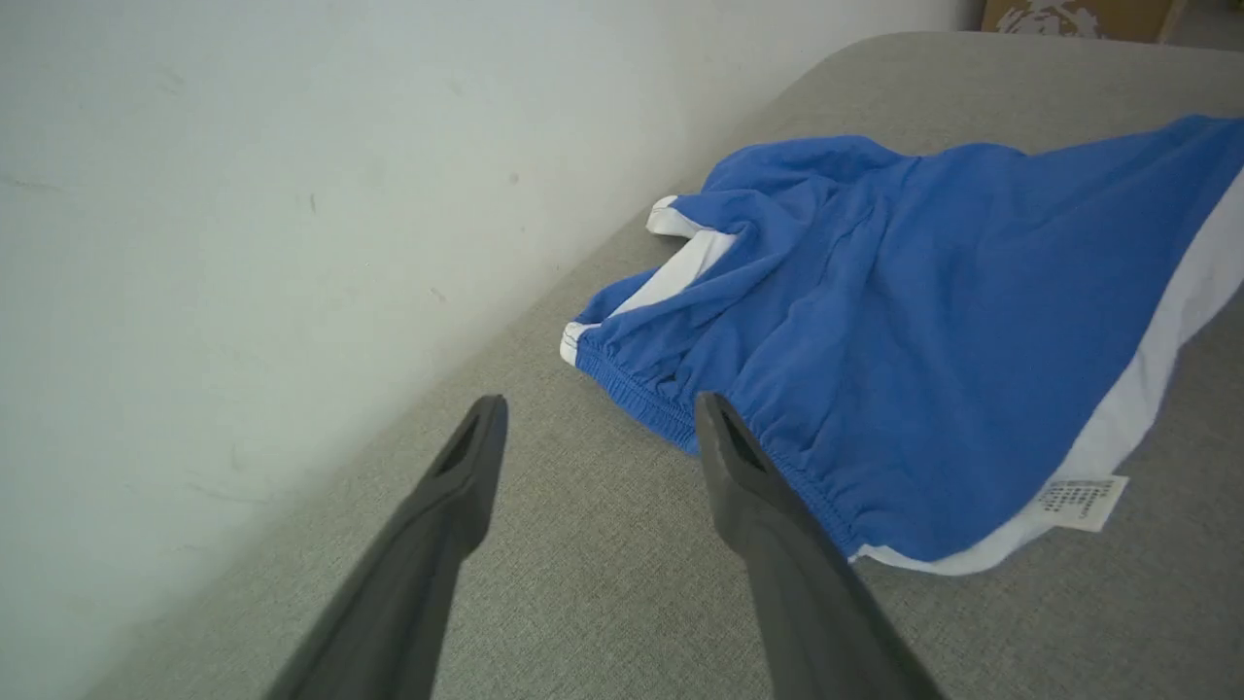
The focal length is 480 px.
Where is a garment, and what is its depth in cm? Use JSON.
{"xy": [909, 307], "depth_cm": 23.6}
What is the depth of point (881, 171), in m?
0.309
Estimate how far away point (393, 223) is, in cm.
39.1
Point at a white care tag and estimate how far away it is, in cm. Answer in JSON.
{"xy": [1073, 504], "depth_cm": 18.1}
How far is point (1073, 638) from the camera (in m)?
0.161
